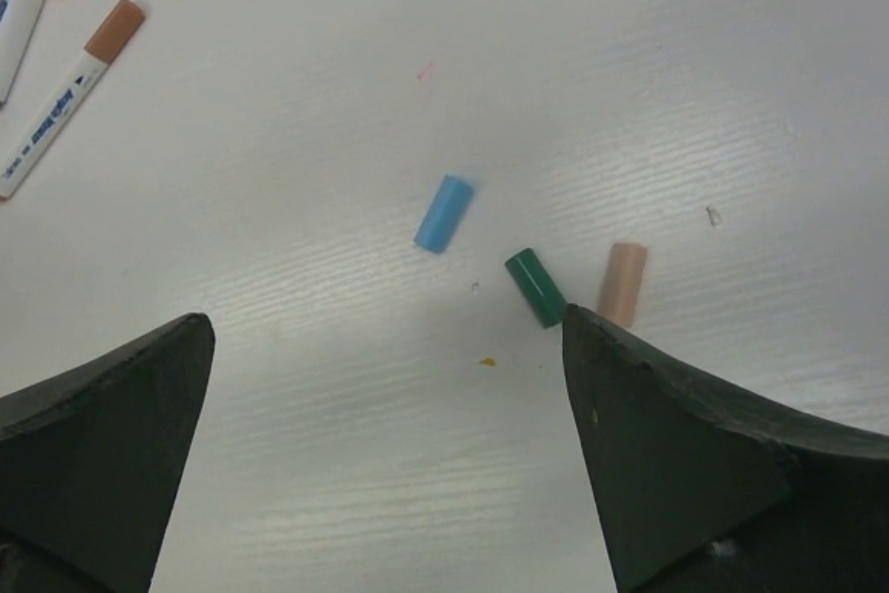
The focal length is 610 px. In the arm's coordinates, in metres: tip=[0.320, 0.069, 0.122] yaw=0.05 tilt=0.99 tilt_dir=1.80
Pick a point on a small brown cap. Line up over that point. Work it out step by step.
Small brown cap: pixel (124, 19)
Going straight down, the gripper lands at: (459, 315)
Error right in the image: about -0.152 m
Error up in the image: about 0.139 m
Image right, in the arm's axes = (cos(yaw), sin(yaw)) = (cos(0.05), sin(0.05)) = (0.999, 0.050)
Image up, in the arm's axes = (-sin(yaw), cos(yaw)) = (-0.050, 0.999)
Move = error right * image right + error up * image up = -0.152 * (0.999, 0.050) + 0.139 * (-0.050, 0.999) = (-0.159, 0.131) m
Target = tip + move = (0.320, 0.069) + (-0.159, 0.131) = (0.161, 0.200) m
Length of the move = sqrt((-0.159)^2 + 0.131^2) = 0.206 m
Already lined up (within 0.02 m)? 0.206 >= 0.02, so no
